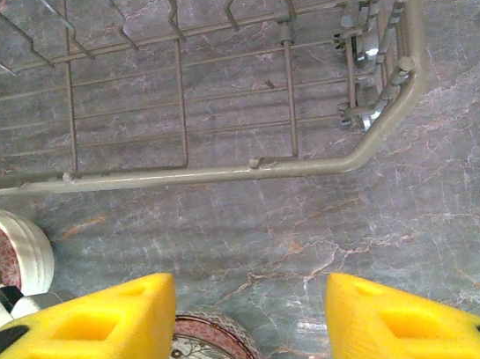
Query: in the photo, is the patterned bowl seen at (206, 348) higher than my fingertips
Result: No.
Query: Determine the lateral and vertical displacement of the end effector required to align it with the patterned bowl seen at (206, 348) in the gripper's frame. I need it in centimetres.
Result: Move the gripper 2.7 centimetres left and 12.7 centimetres down.
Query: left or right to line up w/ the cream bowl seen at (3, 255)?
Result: From what I can see, left.
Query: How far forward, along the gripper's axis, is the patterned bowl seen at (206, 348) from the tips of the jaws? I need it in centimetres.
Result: That'd be 7.2 centimetres.
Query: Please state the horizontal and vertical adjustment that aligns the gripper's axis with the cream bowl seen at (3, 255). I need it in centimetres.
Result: The in-plane displacement from the gripper axis to the cream bowl seen at (3, 255) amounts to 19.8 centimetres left and 11.7 centimetres down.
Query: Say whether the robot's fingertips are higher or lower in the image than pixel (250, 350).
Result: In the image, the robot's fingertips appear higher than pixel (250, 350).
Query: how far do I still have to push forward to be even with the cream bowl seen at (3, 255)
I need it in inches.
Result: 5.7 inches in the pointing direction.
